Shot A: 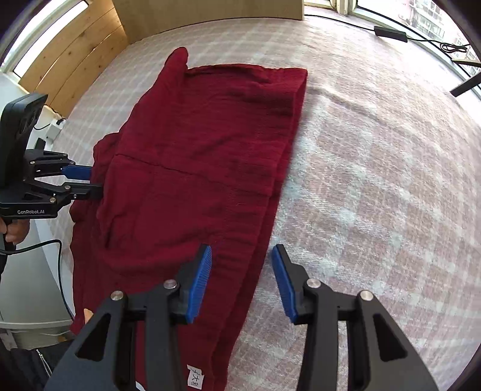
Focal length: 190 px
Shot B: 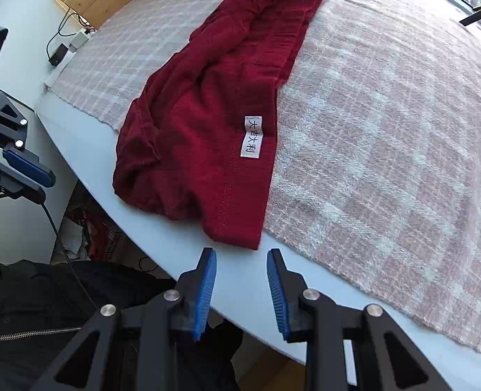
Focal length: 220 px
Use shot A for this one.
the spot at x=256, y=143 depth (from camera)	0.14 m.
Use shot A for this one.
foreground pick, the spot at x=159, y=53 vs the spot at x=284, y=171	The spot at x=284, y=171.
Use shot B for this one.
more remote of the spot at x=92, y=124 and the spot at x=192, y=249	The spot at x=92, y=124.
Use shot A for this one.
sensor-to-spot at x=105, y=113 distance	0.24 m.
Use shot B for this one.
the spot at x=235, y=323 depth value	0.13 m.
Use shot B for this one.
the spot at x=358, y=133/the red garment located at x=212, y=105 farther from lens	The red garment located at x=212, y=105.
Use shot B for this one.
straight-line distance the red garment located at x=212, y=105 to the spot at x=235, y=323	0.16 m.
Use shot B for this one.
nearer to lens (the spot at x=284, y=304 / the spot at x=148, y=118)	The spot at x=284, y=304.
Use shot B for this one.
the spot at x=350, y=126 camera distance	0.14 m.
